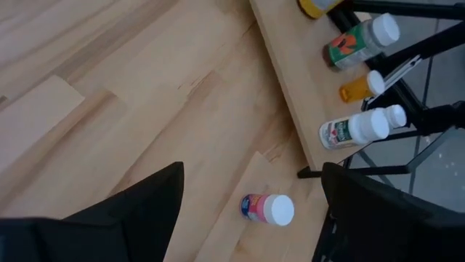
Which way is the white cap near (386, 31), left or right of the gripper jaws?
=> For the white cap near (386, 31), it's right.
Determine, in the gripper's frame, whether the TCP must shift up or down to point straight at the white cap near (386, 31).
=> Move up.
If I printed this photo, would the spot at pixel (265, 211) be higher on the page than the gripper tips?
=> No.
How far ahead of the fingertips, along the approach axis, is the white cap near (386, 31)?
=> I'd say 313 millimeters.
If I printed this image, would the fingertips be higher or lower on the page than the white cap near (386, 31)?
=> The fingertips are lower in the image.
